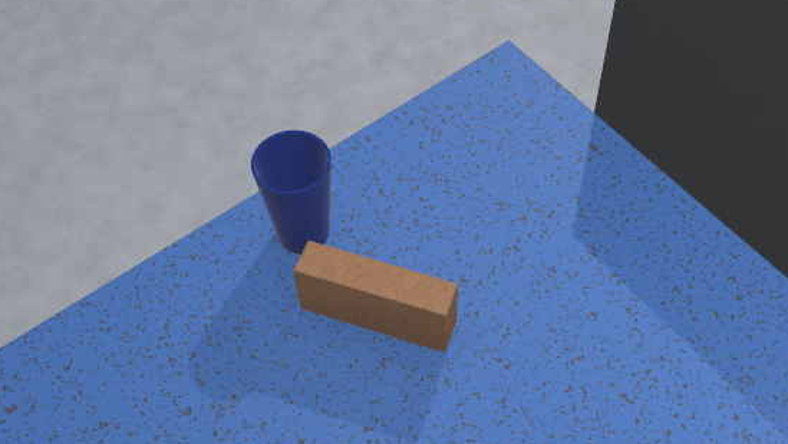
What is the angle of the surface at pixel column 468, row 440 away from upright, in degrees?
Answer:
90
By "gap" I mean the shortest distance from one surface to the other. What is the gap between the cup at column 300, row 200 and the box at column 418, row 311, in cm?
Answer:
2.3
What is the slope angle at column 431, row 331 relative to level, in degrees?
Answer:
90
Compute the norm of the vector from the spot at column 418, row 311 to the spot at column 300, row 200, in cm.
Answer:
14.0
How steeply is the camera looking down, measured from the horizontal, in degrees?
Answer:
56
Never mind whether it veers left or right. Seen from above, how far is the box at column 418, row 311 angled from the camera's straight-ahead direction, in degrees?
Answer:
67
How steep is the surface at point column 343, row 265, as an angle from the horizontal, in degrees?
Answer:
0
